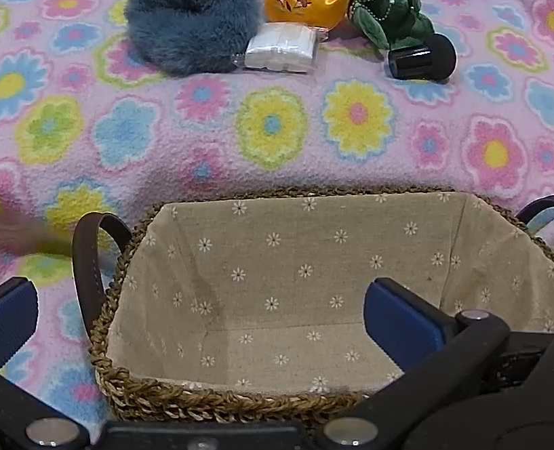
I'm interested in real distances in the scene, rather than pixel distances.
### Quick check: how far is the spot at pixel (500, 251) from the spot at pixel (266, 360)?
168 millimetres

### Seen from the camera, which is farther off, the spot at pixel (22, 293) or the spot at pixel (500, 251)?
The spot at pixel (500, 251)

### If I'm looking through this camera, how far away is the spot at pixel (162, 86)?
353 millimetres

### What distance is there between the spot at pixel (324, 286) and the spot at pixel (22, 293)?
250 millimetres

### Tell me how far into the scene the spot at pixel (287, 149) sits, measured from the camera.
336 millimetres

